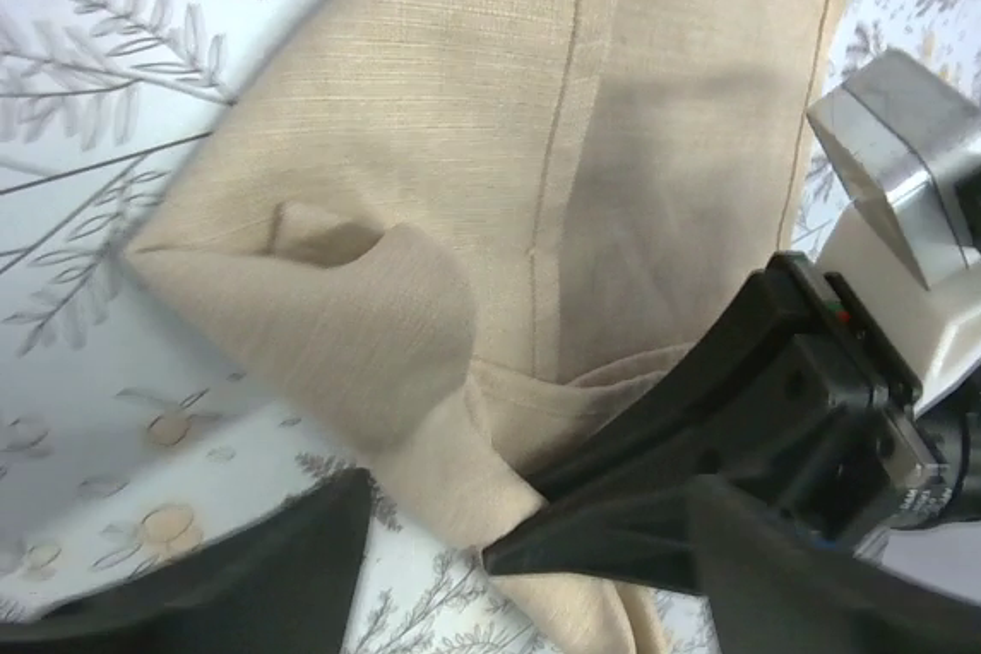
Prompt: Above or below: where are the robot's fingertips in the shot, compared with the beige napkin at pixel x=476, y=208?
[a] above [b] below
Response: b

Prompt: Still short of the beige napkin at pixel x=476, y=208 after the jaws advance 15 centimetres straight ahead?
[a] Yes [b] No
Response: b

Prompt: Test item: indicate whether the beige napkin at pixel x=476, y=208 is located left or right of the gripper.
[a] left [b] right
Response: a

